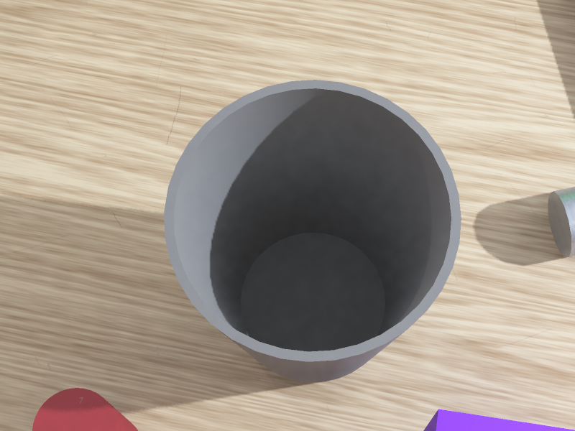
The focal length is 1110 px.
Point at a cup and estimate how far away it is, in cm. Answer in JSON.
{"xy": [312, 225], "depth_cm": 44.1}
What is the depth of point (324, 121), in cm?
36.8
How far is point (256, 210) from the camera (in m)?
0.413
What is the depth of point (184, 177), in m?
0.344
